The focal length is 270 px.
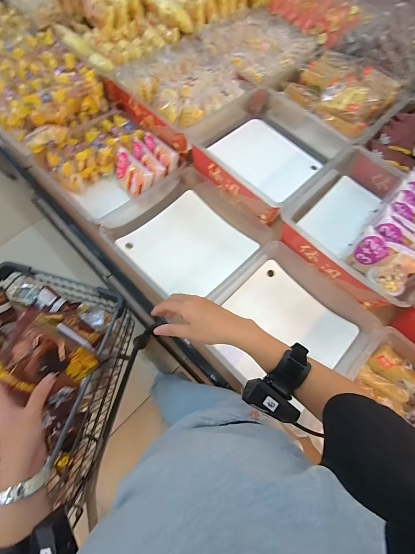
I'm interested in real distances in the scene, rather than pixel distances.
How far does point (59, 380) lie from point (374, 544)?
14.41 inches

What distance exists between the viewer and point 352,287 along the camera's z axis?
0.575m

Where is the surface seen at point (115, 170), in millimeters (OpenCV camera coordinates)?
(-256, -296, 750)

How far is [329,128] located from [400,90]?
27.2 centimetres

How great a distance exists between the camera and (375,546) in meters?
0.131

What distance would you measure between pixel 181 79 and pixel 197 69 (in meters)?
0.062

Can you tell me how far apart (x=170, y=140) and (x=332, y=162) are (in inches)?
16.18

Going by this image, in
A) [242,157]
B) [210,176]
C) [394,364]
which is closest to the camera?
[394,364]

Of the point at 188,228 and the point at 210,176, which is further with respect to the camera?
the point at 188,228

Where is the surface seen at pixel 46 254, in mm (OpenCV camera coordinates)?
(-988, -137, 1651)

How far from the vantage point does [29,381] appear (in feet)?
1.142

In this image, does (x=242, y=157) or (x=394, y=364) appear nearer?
(x=394, y=364)

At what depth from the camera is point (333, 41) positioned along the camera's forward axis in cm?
80.1

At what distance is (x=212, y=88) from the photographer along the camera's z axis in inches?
28.61

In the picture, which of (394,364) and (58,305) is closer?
(394,364)

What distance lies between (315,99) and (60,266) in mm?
1558

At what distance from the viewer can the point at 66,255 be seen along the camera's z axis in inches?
63.35

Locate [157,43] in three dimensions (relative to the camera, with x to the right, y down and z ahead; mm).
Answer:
(-154, -712, 821)

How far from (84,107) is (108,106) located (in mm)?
75

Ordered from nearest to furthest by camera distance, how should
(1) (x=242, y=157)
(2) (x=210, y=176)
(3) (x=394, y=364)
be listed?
(3) (x=394, y=364) → (2) (x=210, y=176) → (1) (x=242, y=157)

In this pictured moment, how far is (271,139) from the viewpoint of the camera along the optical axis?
0.762 meters

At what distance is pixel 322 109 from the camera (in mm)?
718

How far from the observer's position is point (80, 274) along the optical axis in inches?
61.63
